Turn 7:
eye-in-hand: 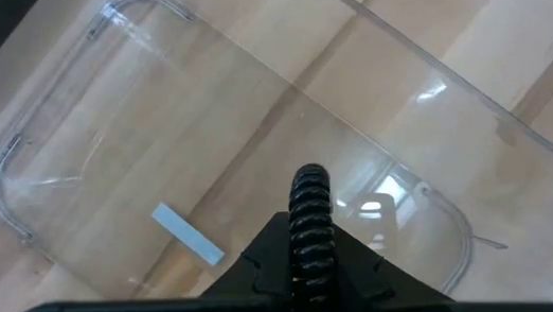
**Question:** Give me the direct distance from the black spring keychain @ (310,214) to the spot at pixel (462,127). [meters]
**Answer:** 0.130 m

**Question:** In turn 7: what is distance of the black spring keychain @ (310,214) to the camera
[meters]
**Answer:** 0.083 m

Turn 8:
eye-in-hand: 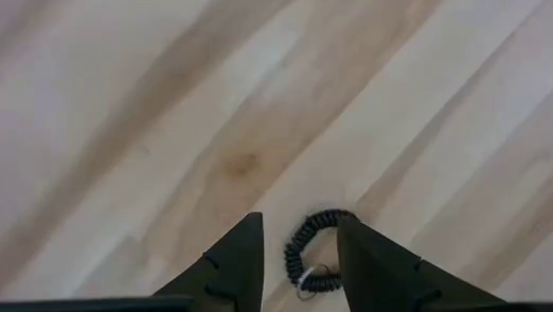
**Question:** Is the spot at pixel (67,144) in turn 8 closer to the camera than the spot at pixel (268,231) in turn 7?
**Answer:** no

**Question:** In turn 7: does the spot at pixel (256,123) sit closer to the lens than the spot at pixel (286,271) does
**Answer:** no

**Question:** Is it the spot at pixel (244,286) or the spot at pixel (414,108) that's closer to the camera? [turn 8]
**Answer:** the spot at pixel (244,286)

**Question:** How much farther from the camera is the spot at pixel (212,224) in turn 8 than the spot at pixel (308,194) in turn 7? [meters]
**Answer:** 0.102 m

